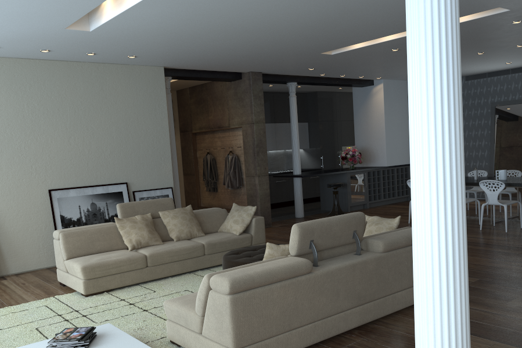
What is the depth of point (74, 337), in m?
3.80
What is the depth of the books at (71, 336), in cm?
380.4
